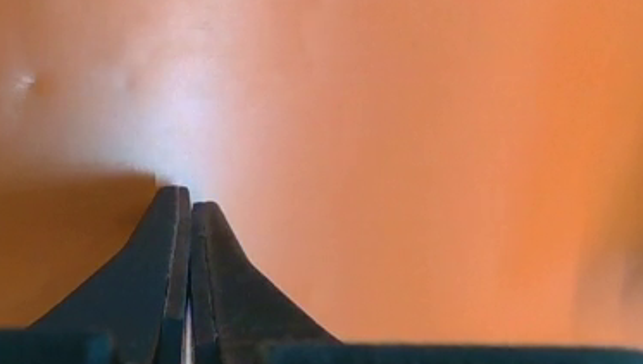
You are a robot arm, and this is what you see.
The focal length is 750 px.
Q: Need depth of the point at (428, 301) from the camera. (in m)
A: 0.198 meters
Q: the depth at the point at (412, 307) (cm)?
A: 19.5 centimeters
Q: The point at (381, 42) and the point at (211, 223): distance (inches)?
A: 2.8 inches
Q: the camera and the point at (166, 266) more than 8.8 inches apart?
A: no
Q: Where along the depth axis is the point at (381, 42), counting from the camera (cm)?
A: 17.3 centimeters
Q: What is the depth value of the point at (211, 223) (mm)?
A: 124 millimeters
